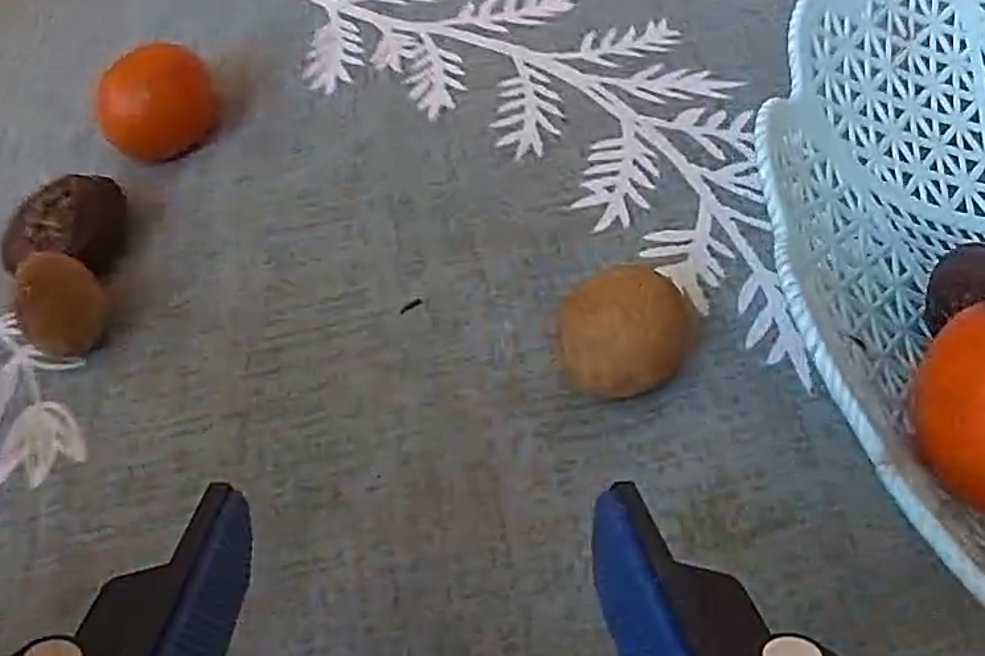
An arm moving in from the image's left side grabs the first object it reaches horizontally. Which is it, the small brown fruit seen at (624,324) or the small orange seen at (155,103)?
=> the small orange
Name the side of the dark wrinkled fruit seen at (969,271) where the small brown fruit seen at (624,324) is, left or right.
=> left
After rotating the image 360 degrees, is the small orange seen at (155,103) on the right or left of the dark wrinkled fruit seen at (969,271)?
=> left
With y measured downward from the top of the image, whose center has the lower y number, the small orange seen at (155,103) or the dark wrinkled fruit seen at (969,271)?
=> the small orange
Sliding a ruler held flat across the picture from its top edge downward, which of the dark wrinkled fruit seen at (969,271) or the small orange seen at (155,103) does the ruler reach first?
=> the small orange
